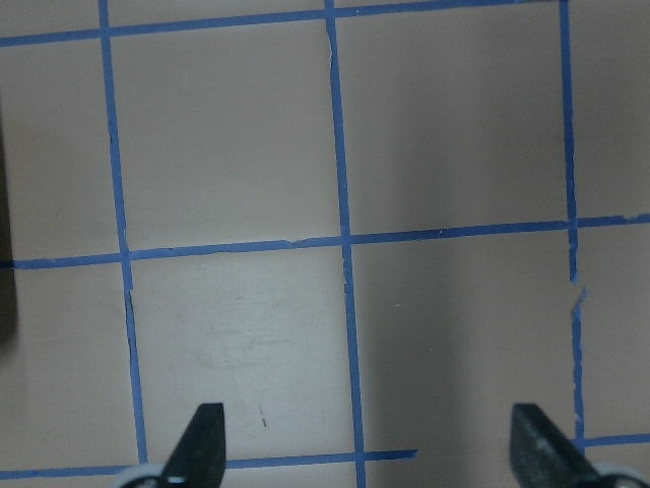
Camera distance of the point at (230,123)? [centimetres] Approximately 50.6 centimetres.
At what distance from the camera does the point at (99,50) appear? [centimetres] I'd say 50.4 centimetres.
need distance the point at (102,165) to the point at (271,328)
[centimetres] approx 25.7 centimetres
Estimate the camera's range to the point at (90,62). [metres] Estimated at 0.505 metres.
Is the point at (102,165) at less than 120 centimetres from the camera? yes
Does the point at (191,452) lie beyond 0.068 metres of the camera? yes
